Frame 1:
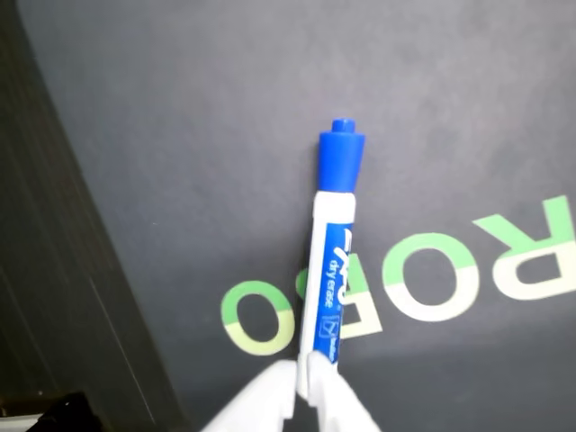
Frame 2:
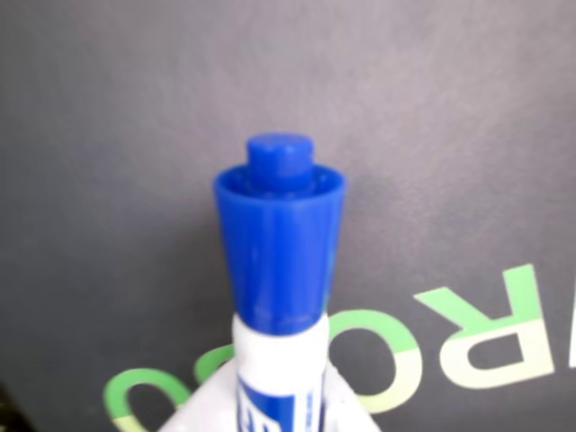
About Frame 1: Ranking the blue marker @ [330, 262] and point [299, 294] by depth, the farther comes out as point [299, 294].
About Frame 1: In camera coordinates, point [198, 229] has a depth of 15 centimeters.
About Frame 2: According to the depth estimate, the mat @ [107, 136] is 9 centimeters from the camera.
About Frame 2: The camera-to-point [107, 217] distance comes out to 10 centimeters.
